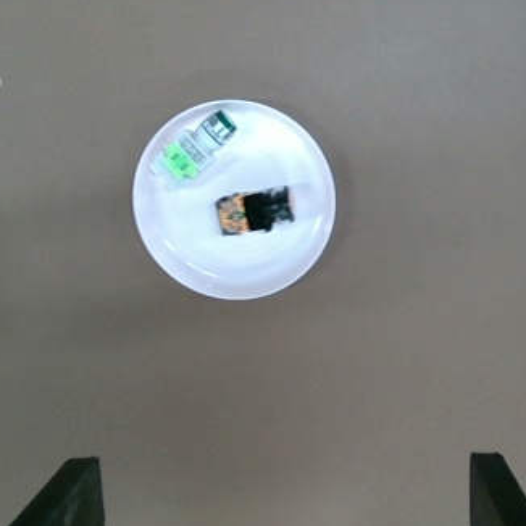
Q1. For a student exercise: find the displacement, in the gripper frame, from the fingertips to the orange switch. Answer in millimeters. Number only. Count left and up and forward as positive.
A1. (52, 40, 404)

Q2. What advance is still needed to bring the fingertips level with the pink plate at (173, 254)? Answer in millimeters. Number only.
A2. 430

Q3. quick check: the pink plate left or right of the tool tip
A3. left

